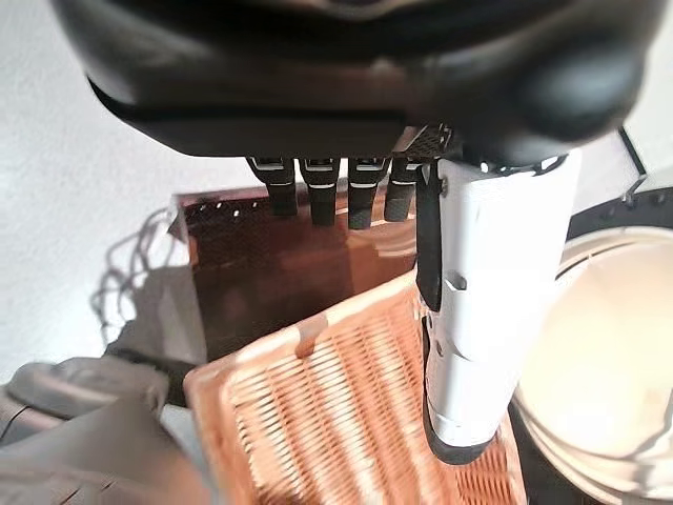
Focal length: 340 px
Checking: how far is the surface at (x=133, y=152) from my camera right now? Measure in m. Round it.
0.58 m
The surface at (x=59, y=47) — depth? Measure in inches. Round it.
22 in
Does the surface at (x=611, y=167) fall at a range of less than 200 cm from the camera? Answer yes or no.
yes
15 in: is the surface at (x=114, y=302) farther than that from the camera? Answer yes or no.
yes
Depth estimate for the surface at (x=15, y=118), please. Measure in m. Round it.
0.52 m
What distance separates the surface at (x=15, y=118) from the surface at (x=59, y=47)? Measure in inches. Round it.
6 in
